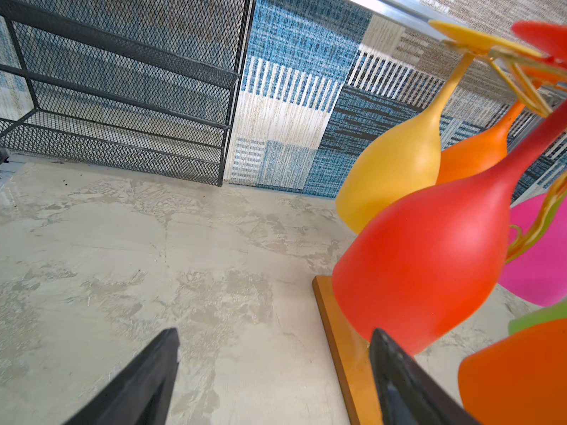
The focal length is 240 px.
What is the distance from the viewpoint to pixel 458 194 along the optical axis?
0.13 meters

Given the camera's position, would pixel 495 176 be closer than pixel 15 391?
Yes

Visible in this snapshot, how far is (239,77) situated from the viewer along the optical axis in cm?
29.5

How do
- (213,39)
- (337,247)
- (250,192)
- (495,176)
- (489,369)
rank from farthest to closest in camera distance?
(250,192) > (337,247) > (213,39) > (489,369) > (495,176)

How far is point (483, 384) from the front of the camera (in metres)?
0.15

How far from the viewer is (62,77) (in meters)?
0.37

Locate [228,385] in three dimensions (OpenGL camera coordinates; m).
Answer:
(-0.065, -0.185, -0.276)

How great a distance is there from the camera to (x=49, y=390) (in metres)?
0.22

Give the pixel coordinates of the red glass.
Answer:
[424, 258]

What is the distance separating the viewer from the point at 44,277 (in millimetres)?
288

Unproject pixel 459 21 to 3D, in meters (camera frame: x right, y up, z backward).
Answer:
(0.337, 0.344, -0.467)

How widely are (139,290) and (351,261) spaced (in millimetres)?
288

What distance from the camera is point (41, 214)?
1.135ft

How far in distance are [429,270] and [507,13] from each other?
627 mm

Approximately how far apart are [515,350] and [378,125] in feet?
1.73

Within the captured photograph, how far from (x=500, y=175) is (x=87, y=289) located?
0.41 meters

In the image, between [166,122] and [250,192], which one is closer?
[166,122]

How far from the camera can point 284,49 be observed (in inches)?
17.20
